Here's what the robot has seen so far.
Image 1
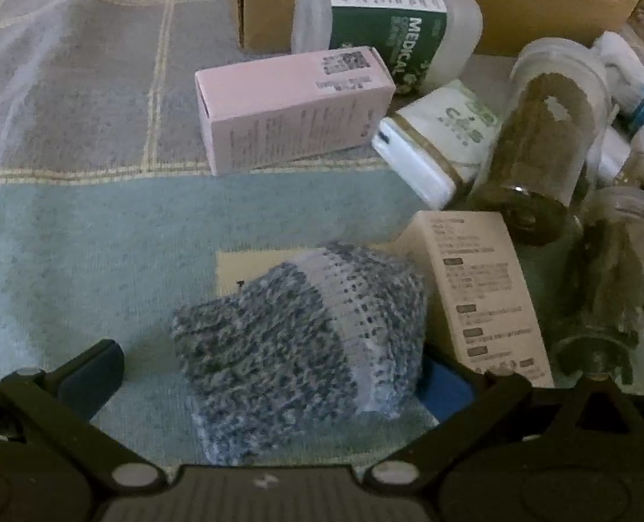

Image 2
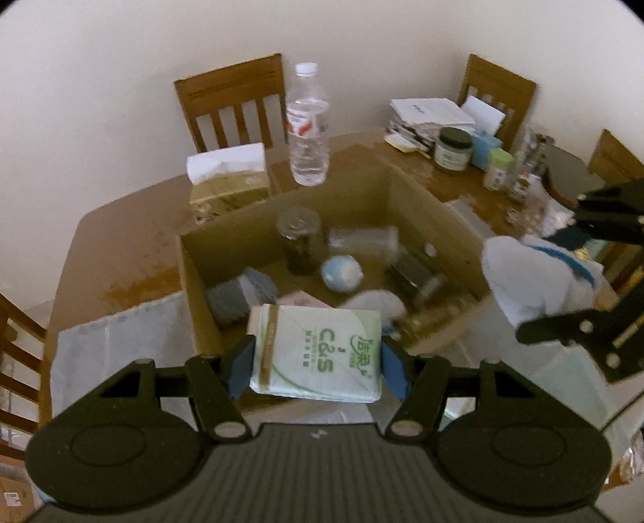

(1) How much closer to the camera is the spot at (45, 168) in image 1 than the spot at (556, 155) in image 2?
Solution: 144 millimeters
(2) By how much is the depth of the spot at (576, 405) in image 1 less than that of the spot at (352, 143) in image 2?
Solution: 545 millimeters
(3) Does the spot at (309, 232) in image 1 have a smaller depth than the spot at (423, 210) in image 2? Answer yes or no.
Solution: yes
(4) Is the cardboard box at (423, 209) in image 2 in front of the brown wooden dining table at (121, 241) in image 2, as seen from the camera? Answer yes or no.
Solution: yes
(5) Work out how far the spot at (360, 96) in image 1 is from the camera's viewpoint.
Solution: 167 millimeters
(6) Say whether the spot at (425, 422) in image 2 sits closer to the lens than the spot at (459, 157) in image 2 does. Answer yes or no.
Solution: yes
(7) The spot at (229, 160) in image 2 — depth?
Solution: 436 millimeters
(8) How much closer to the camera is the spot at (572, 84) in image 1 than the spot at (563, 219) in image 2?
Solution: 164 millimeters
